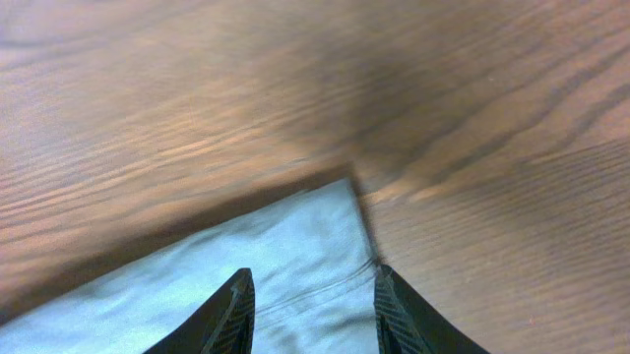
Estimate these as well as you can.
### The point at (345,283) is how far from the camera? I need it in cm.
20.8 cm.

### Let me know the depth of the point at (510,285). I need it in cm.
19.1 cm.

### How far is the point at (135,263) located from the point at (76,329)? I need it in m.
0.065 m.

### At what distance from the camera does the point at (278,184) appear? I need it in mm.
222 mm.

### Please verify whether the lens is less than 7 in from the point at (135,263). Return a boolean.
False

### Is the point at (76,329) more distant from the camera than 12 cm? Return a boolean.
True

